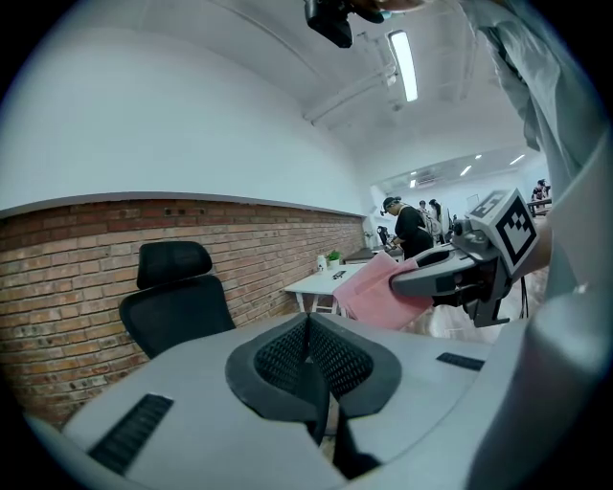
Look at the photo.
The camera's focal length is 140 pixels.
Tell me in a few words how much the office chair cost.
Can't tell from the photo.
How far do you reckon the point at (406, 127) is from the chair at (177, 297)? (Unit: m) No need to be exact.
4.1 meters
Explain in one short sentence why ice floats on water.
Ice floats because it is less dense than liquid water.
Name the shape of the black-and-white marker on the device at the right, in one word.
Square
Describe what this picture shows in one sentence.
A fisheye view of a bright room shows a black gripper over a light-coloured table, another gripper holding a pink cloth, a black office chair by a brick wall, and people in the background.
